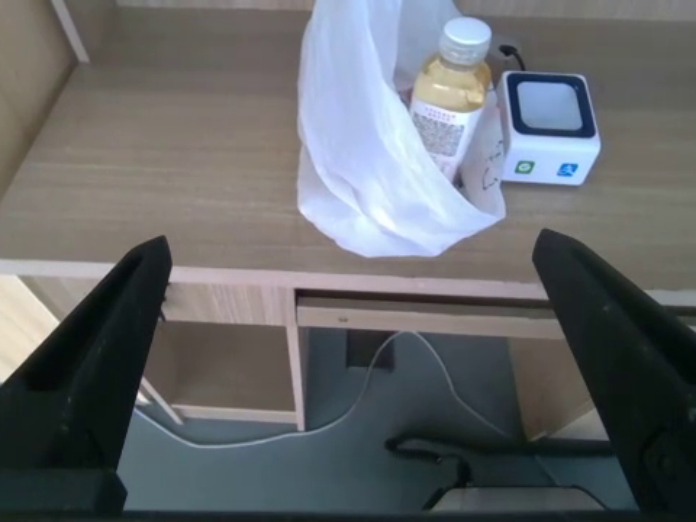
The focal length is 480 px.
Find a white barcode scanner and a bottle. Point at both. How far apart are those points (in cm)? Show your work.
White barcode scanner: pixel (545, 103), depth: about 48.8 cm
Bottle: pixel (456, 77), depth: about 37.9 cm
Gap in the image plane: about 12.9 cm
Depth gap = 48.8 - 37.9 = 10.9 cm
Total distance = sqrt(gap in the image plane^2 + depth gap^2) = sqrt(12.9^2 + 10.9^2) = 16.9 cm
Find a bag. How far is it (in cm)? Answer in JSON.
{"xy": [379, 197], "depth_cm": 39.5}
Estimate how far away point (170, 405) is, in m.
0.94
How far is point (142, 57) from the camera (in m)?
0.64
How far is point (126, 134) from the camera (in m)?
0.55
